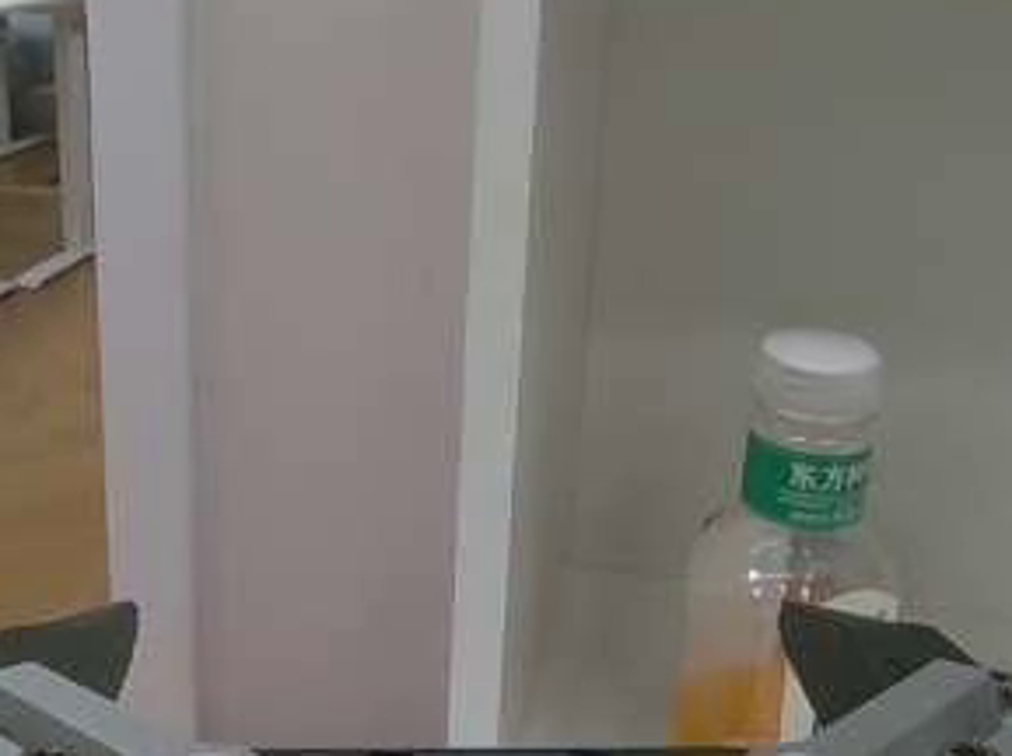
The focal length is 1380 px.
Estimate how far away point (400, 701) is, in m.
0.796
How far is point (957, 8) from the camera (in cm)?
59.6
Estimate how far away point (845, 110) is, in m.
0.621
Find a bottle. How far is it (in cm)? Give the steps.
Position in the image: (793, 540)
Edges: (700, 533), (875, 546)
Span in pixels = √((875 − 700)² + (546 − 533)²) = 175 px
Physical span ≈ 5.7 cm
Distance from the camera = focal length × physical span / span in pixels = 1380 × 5.7 / 175 = 44.9 cm
